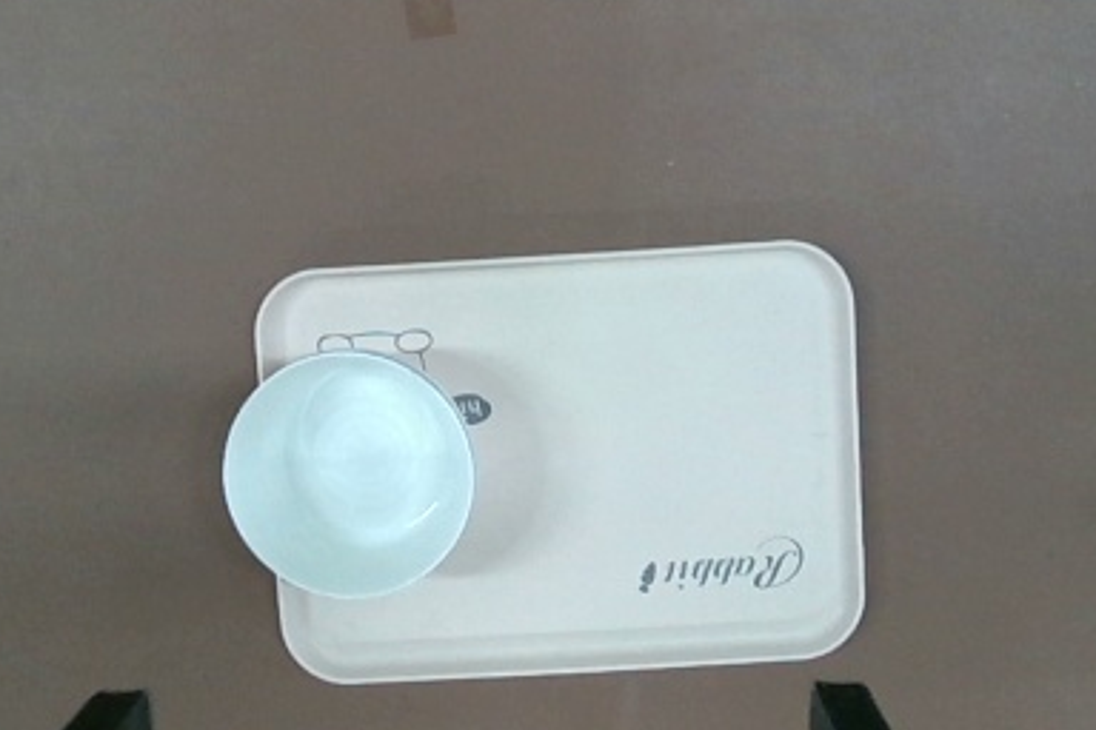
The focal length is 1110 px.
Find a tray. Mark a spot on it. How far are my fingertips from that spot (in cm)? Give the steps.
Where the fingertips would meet: pixel (487, 706), depth ~ 16.4 cm
Tray: pixel (692, 420), depth ~ 57.5 cm
Ahead = object depth - fingertip depth = 57.5 - 16.4 = 41.1 cm
Right of the fingertips ~ 8.0 cm
Down from the fingertips ~ 0.6 cm
Distance = sqrt(ahead**2 + right**2 + down**2) = sqrt(41.1**2 + 8.0**2 + 0.6**2) = 41.9 cm
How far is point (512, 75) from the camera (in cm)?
56.3
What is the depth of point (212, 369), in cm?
58.0
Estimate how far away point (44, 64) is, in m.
0.568
